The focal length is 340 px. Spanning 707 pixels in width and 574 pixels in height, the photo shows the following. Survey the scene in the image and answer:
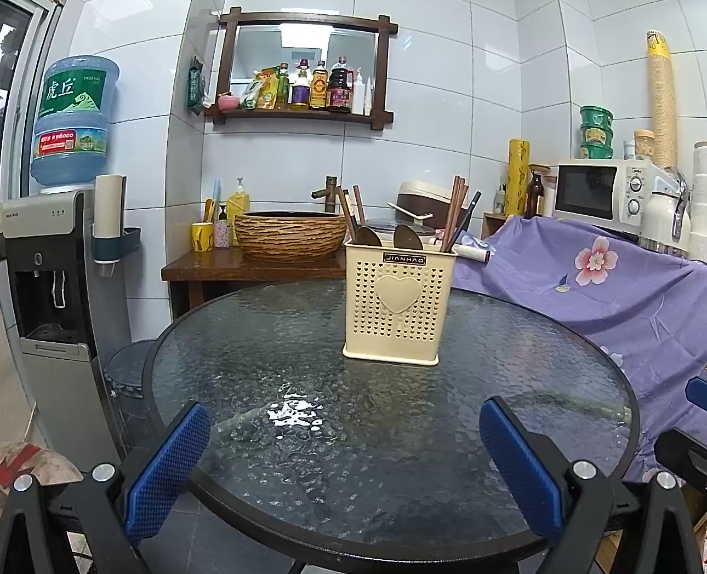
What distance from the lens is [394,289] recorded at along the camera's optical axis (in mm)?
422

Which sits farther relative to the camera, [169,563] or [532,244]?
[532,244]

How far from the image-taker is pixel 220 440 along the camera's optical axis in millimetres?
273

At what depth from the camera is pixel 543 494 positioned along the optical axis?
0.202 ft

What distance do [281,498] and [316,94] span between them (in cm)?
134.4

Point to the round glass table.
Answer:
[391, 428]

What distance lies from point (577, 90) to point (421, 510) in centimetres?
160.5

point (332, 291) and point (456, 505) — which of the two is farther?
point (332, 291)

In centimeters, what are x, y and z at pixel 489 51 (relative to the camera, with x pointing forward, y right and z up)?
(127.9, 68.6, 119.3)

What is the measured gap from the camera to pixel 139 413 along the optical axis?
2.449 feet

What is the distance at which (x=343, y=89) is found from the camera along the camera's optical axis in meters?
1.16

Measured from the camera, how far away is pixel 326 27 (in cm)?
116.4

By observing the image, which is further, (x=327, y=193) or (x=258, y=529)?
(x=327, y=193)

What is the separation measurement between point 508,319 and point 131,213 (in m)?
1.10

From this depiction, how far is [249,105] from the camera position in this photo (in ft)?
3.75

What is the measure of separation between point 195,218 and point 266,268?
0.52 metres

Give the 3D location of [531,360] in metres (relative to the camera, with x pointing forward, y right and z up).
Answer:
(0.474, 0.286, -0.113)

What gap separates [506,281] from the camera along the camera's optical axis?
37.30 inches

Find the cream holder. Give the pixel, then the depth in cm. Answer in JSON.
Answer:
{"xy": [398, 302], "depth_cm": 42.6}
